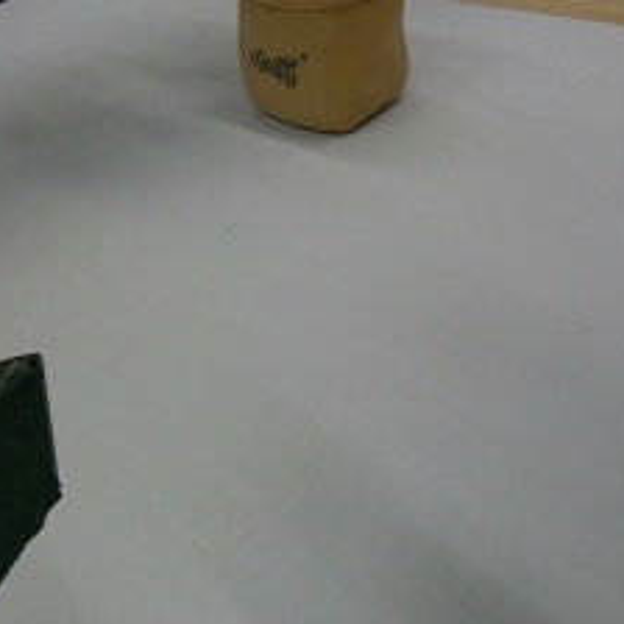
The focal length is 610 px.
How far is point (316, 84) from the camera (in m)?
0.276
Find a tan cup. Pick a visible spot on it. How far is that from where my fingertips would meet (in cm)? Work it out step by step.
Where the fingertips would meet: at (339, 369), depth: about 11.2 cm
Tan cup: at (324, 48), depth: about 26.5 cm
Ahead = object depth - fingertip depth = 26.5 - 11.2 = 15.3 cm
Right of the fingertips: about 0.6 cm
Down from the fingertips: about -13.2 cm
Total distance = sqrt(ahead^2 + right^2 + down^2) = sqrt(15.3^2 + 0.6^2 + (-13.2)^2) = 20.2 cm
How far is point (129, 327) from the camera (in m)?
0.219
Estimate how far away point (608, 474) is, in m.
0.153
